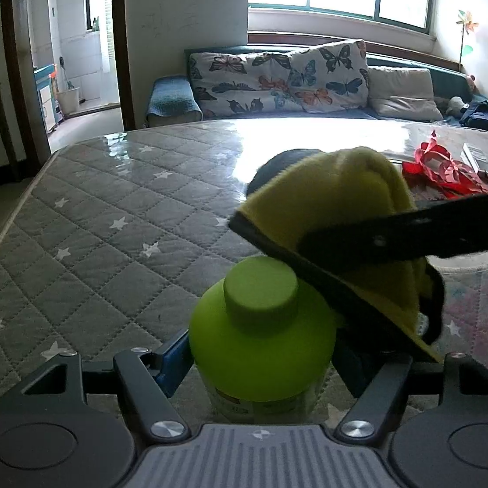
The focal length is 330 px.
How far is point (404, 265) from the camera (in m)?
0.130
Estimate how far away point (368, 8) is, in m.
2.295
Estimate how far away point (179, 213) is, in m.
0.369
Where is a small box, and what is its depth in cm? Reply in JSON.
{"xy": [476, 158], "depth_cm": 54.5}
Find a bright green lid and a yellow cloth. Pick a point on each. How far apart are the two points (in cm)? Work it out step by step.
Bright green lid: at (261, 290), depth ≈ 11.1 cm
Yellow cloth: at (331, 197), depth ≈ 14.0 cm
Difference across the image ≈ 4.8 cm
Depth difference = 14.0 − 11.1 = 2.9 cm
Straight-line distance = √(difference across the image² + depth difference²) = √(4.8² + 2.9²) = 5.6 cm
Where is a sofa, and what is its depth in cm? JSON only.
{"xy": [282, 79], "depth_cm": 170.7}
